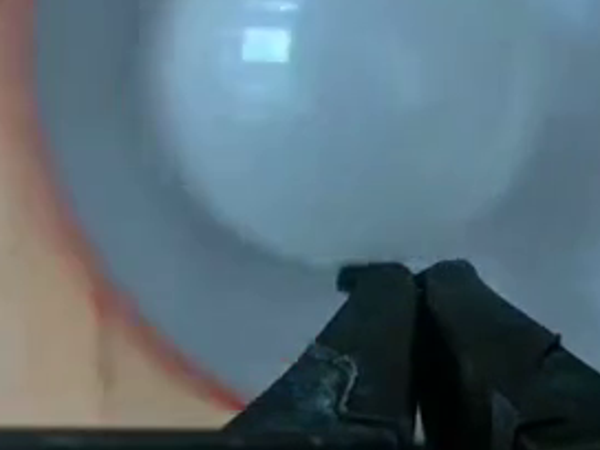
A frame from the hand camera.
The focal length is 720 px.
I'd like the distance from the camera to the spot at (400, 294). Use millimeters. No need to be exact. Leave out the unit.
88
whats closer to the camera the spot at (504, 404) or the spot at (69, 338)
spot at (504, 404)
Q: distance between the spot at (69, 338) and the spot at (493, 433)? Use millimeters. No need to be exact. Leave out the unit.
177
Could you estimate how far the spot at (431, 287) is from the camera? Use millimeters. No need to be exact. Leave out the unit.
90
